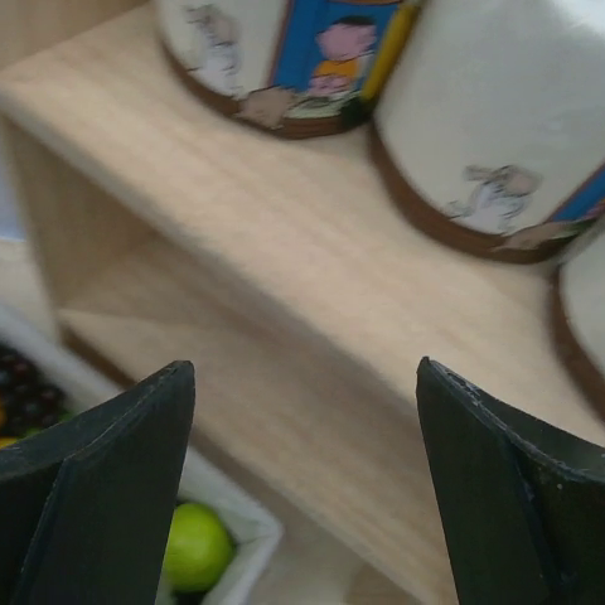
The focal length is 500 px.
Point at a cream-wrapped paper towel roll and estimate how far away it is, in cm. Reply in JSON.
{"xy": [296, 68], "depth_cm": 20.6}
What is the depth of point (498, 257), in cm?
23.5
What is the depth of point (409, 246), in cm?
23.2
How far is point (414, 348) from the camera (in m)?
0.21
